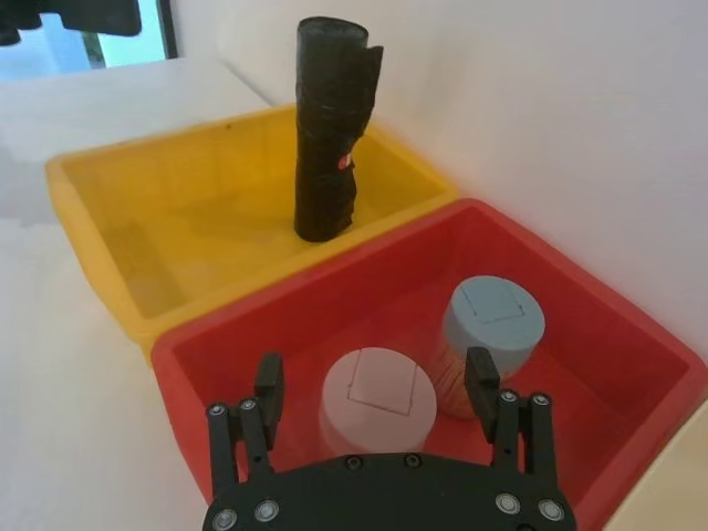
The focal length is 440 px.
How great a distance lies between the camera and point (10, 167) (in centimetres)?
41.0

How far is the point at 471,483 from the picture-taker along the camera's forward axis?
105mm

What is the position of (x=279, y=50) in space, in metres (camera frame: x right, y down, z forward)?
(-0.093, -0.259, 0.520)

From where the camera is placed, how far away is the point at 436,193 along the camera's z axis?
35.9 cm

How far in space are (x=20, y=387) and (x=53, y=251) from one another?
119 millimetres

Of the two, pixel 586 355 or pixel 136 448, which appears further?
pixel 586 355

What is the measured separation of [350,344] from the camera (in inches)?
11.94

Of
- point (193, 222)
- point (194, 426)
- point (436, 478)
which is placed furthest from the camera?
point (193, 222)

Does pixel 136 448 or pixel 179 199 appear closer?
pixel 136 448

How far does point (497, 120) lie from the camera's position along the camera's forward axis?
0.33m

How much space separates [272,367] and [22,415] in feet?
0.66

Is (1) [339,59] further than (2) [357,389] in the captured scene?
Yes

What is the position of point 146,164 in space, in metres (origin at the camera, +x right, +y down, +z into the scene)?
(-0.169, -0.082, 0.348)

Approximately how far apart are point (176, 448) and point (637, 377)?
28.5 cm

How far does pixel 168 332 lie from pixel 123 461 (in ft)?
0.29

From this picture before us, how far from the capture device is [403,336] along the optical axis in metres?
0.31

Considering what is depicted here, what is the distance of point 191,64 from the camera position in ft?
1.85

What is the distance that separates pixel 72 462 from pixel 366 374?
7.18 inches

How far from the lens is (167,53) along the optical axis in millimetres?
680

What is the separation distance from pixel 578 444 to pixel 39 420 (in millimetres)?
332

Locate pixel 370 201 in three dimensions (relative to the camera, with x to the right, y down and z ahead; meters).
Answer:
(0.013, -0.062, 0.423)

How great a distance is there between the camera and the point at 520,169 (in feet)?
1.06

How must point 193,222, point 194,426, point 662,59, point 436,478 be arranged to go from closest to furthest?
point 436,478 < point 194,426 < point 662,59 < point 193,222
